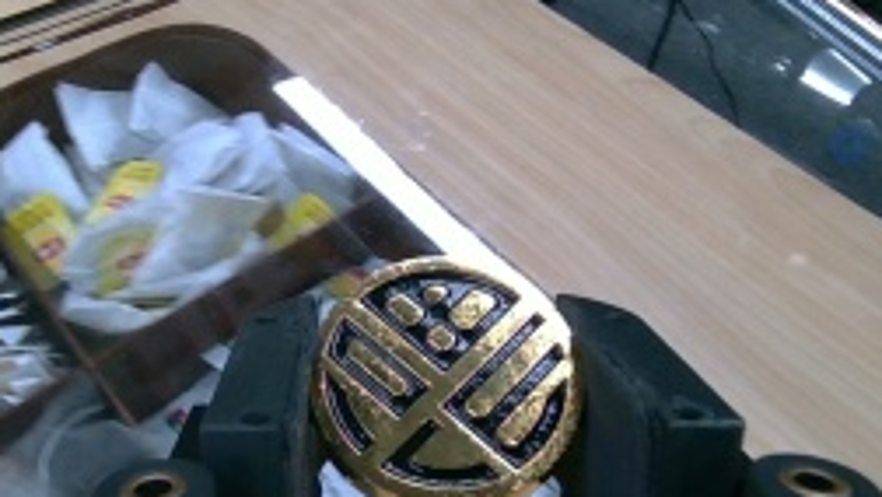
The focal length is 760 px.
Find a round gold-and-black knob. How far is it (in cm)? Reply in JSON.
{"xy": [442, 390], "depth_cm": 9.0}
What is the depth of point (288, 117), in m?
0.312
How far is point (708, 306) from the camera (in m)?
0.325
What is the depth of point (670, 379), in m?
0.079
